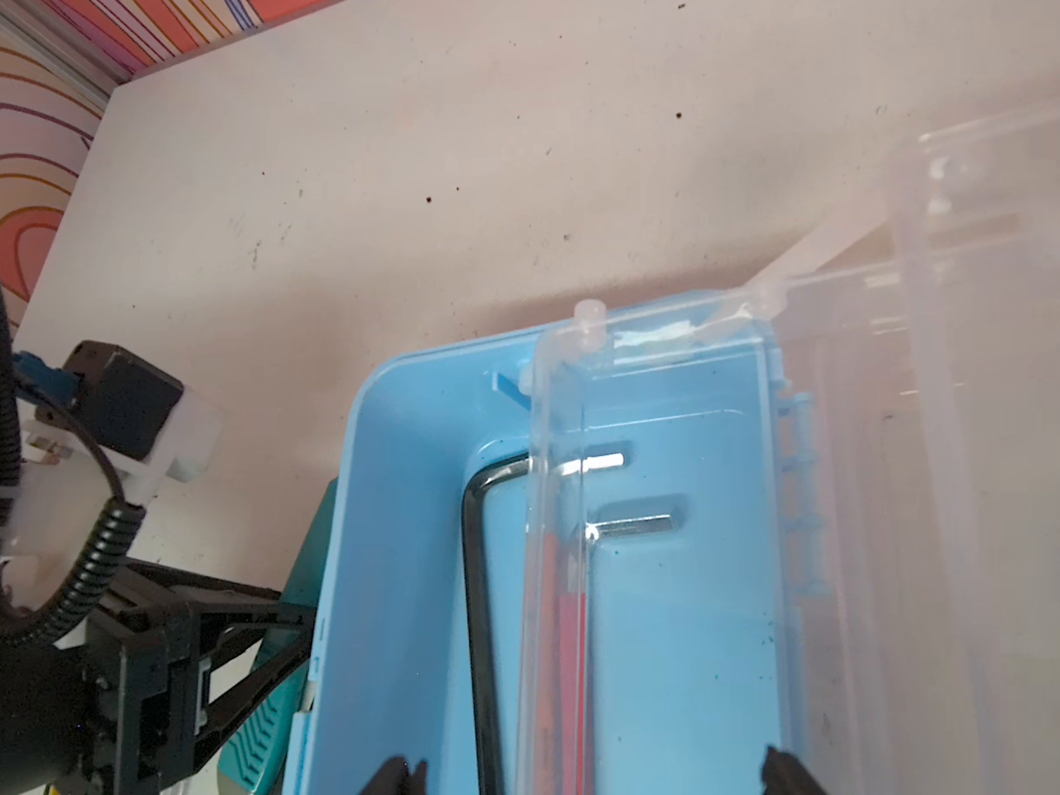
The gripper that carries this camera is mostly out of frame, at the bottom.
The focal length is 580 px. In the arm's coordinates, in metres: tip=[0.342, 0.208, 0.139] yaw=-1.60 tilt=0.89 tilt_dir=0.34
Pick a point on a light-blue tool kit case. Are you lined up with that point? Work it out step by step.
Light-blue tool kit case: at (688, 657)
Going straight down, the gripper lands at: (721, 726)
Error right in the picture ≈ -0.010 m
Error up in the picture ≈ 0.022 m
Picture right, in the arm's axes = (cos(yaw), sin(yaw)) = (cos(-1.60), sin(-1.60)) = (-0.029, -1.000)
Picture up, in the arm's axes = (-sin(yaw), cos(yaw)) = (1.000, -0.029)
Move = error right · picture right + error up · picture up = -0.010 · (-0.029, -1.000) + 0.022 · (1.000, -0.029) = (0.022, 0.009) m
Goal = tip + move = (0.342, 0.208) + (0.022, 0.009) = (0.364, 0.217) m
Distance to move = √(0.022² + 0.009²) = 0.024 m
Lined up (within 0.02 m)? 0.024 ≥ 0.02, so no
